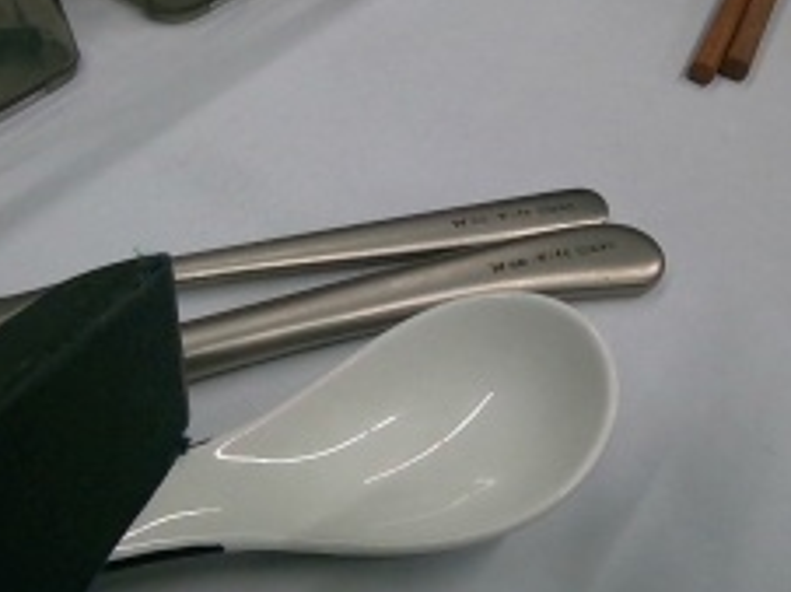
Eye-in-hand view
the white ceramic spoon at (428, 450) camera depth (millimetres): 130
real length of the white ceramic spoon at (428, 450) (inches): 2.8
